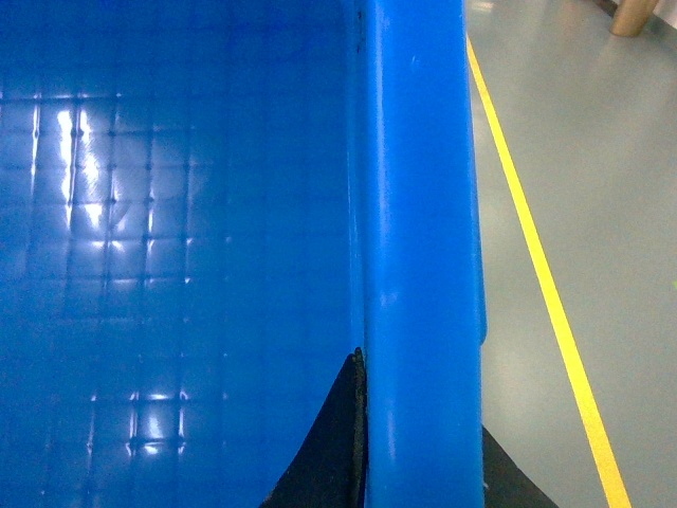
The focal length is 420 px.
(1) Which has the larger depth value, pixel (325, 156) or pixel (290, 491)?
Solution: Pixel (325, 156).
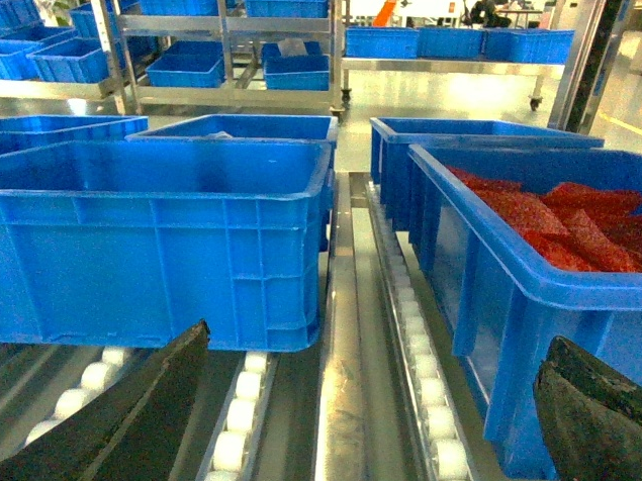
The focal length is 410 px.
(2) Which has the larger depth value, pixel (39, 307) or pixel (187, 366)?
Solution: Pixel (39, 307).
